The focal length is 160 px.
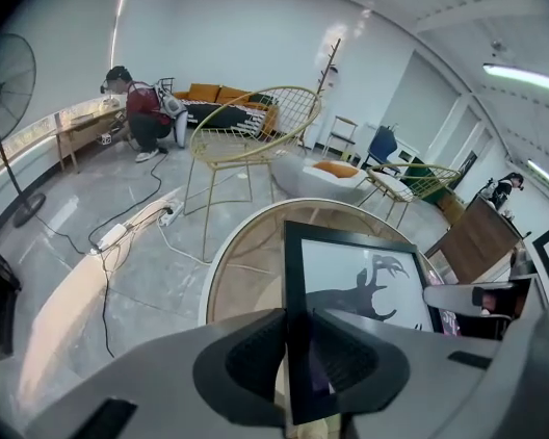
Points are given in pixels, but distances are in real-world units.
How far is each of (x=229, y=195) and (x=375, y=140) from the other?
1917 mm

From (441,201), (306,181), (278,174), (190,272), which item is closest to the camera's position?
(190,272)

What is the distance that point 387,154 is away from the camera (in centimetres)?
173.9

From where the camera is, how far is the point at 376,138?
1.674 m

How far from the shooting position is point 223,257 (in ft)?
0.875

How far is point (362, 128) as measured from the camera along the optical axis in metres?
2.355

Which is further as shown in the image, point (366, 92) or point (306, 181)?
point (366, 92)

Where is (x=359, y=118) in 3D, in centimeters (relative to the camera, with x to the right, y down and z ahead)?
(142.0, -181.9, 225.8)

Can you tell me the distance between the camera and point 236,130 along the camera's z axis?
2153mm

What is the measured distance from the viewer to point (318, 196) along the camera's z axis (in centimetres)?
101.7

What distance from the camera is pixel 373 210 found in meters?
1.431

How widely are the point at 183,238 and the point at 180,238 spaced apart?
0.68 inches

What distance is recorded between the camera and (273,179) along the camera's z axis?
1.369 meters

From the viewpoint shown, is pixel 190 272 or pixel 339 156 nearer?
pixel 190 272

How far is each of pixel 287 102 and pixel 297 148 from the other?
844 mm

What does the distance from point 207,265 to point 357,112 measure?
121.42 inches

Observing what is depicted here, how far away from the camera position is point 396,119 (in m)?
2.132

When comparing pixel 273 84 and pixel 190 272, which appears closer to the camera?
pixel 190 272

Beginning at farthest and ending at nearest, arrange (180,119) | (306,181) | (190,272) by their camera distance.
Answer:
(180,119) → (306,181) → (190,272)

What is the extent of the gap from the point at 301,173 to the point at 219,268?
0.896 meters

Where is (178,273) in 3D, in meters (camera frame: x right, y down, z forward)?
(-0.451, 0.239, 0.661)

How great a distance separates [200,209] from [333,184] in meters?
0.852

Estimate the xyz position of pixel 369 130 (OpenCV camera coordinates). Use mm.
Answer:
(1620, -1613, 2273)
